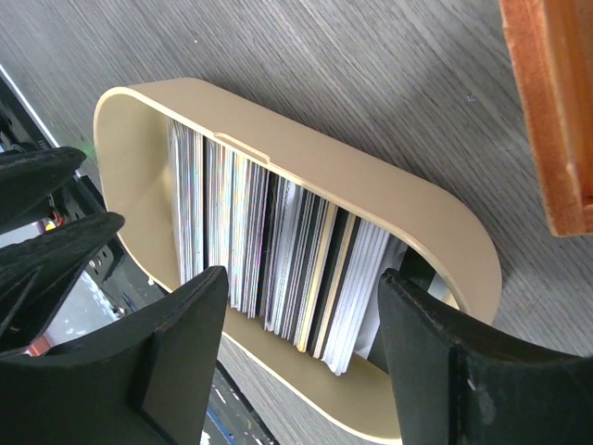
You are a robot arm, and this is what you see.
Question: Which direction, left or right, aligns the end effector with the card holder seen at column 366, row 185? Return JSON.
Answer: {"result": "right"}

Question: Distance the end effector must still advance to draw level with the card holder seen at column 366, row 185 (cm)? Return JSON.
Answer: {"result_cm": 0.7}

